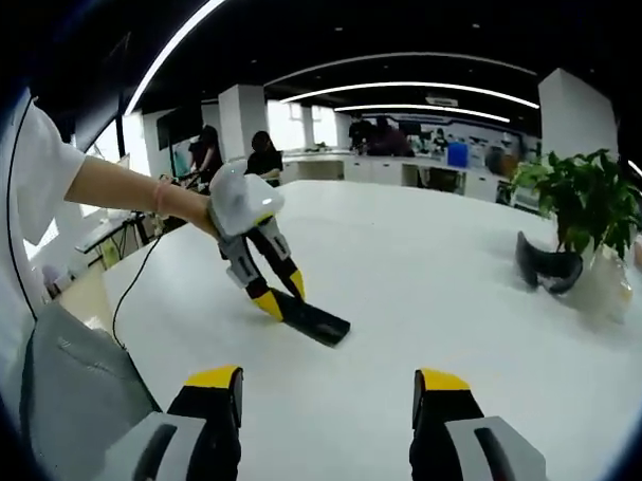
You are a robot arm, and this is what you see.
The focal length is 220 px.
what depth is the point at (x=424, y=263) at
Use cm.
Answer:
39.7 centimetres
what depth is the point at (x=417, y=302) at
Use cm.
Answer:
30.3 centimetres
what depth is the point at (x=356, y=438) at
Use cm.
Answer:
14.1 centimetres
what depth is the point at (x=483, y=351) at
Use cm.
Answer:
20.1 centimetres
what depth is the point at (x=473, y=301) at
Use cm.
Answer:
28.5 centimetres
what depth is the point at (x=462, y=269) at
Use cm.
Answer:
36.9 centimetres
